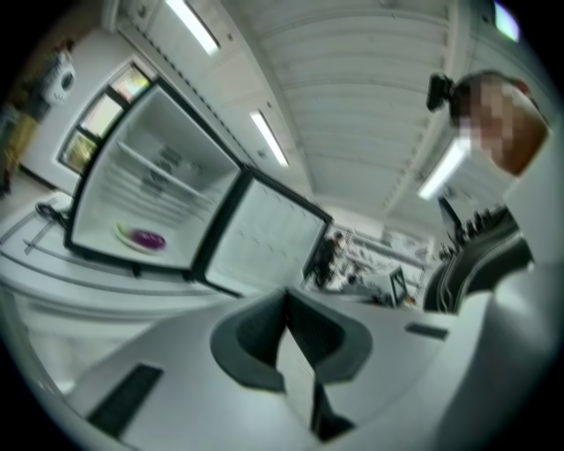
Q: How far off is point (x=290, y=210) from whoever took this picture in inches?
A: approx. 20.8 inches
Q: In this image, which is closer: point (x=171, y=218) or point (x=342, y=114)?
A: point (x=171, y=218)
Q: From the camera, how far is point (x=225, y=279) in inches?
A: approx. 16.3 inches
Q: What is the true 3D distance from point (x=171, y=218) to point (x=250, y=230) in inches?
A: approx. 15.0 inches
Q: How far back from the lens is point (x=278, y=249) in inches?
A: approx. 19.9 inches
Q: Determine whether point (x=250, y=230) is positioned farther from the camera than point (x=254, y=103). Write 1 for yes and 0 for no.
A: 0
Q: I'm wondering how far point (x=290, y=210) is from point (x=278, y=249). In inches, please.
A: approx. 6.3 inches
